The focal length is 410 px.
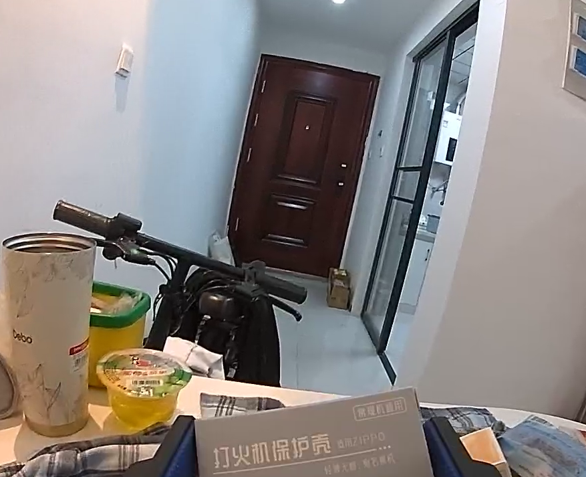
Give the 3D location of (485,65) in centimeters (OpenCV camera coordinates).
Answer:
(77.8, -76.2, 148.5)

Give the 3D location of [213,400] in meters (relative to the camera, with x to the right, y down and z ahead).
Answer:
(-0.087, 0.169, 0.407)

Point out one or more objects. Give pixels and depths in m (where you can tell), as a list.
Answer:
- green-rimmed tub [116, 325]: 0.369 m
- tall tumbler [49, 325]: 0.273 m
- bicycle [213, 293]
- jelly cup [143, 385]: 0.316 m

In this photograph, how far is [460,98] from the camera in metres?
2.287

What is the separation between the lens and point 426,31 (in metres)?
2.512

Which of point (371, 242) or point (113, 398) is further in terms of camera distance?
point (371, 242)

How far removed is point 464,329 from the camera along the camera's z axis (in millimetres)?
1487

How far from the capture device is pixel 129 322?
0.383 meters

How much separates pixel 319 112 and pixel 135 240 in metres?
3.584

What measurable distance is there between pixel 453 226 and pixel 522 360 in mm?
649

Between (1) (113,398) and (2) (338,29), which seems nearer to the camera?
(1) (113,398)

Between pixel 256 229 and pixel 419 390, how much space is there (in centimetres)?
280.3

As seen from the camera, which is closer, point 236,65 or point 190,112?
point 190,112

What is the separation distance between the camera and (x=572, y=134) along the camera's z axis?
54.20 inches

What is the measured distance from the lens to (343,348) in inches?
101.60

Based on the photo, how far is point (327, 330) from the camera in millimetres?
2881

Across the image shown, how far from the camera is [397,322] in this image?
2608 mm

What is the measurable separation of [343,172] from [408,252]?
1720mm
